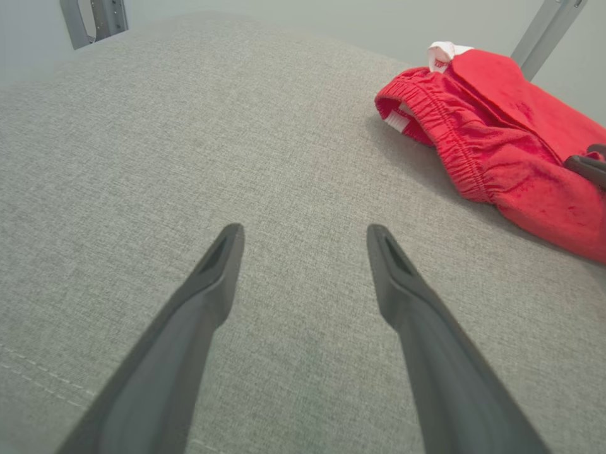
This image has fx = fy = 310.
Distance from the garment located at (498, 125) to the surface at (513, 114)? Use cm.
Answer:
Looks like 1.3 centimeters.
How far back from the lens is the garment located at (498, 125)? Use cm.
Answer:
About 20.7 centimeters.
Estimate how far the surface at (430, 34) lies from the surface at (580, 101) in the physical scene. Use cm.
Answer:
My estimate is 35.5 centimeters.
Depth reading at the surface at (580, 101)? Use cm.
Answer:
Maybe 63.2 centimeters.
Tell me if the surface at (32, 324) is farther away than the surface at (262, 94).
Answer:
No
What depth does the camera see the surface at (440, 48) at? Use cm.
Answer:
Depth: 21.1 centimeters.
